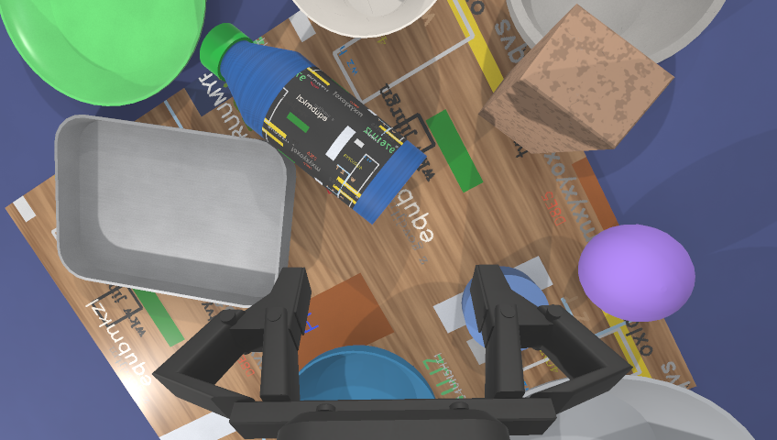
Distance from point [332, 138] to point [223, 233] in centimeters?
12.5 cm.
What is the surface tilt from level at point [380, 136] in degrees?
46°.
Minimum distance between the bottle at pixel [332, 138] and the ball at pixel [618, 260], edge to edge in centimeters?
11.1 cm.
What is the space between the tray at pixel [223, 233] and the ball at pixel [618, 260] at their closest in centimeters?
19.0 cm.
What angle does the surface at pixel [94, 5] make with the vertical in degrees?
90°.
